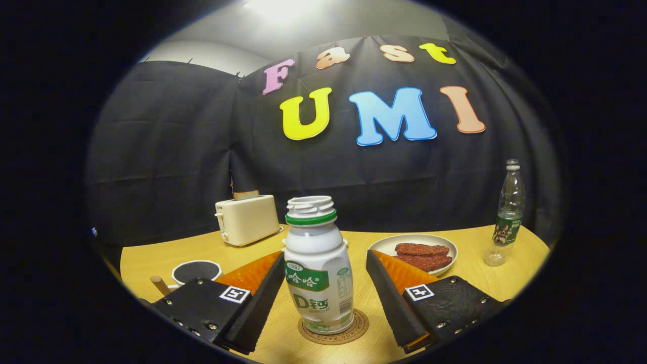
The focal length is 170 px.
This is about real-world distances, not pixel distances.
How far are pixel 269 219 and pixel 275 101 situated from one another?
0.923 m

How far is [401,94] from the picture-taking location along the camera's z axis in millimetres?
625

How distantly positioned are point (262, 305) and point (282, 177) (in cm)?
92.4

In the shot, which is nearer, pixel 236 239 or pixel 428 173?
pixel 236 239

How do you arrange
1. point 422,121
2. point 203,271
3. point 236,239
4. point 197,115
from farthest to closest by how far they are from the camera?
point 197,115 > point 422,121 > point 236,239 > point 203,271

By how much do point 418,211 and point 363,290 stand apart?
540 millimetres

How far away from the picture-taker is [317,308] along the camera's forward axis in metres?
0.106

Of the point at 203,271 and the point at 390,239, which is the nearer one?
the point at 203,271

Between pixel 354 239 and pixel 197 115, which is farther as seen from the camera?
pixel 197 115

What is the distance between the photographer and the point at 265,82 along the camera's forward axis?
3.348 feet

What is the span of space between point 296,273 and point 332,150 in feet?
2.443

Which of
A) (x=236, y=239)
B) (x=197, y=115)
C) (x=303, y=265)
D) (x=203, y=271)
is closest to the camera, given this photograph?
(x=303, y=265)

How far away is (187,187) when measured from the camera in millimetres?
826

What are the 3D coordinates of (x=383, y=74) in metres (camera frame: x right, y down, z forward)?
(0.300, -0.702, 0.645)

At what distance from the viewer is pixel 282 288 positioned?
24.7 centimetres

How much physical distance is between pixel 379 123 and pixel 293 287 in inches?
30.25

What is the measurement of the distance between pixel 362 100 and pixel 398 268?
0.843 metres

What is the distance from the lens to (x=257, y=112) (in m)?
1.052

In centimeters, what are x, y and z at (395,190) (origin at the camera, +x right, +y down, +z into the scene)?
(29.4, 0.9, 68.1)

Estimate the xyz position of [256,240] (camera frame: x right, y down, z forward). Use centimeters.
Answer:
(-26.6, 22.3, 54.9)

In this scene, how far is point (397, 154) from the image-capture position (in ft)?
2.184

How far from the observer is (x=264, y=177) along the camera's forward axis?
39.91 inches

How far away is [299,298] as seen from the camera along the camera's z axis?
0.369 ft
